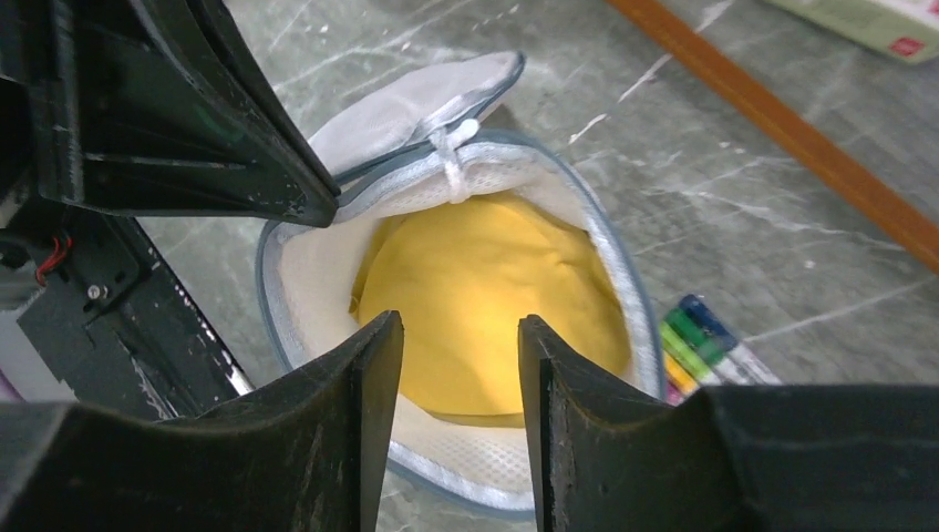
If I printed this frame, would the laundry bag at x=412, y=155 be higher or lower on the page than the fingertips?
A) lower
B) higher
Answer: B) higher
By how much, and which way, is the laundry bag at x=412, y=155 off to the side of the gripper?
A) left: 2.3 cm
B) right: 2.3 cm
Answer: A) left: 2.3 cm
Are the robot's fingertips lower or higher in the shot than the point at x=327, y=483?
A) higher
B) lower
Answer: A) higher
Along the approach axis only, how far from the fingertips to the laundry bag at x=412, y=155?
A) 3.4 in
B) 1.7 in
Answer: A) 3.4 in
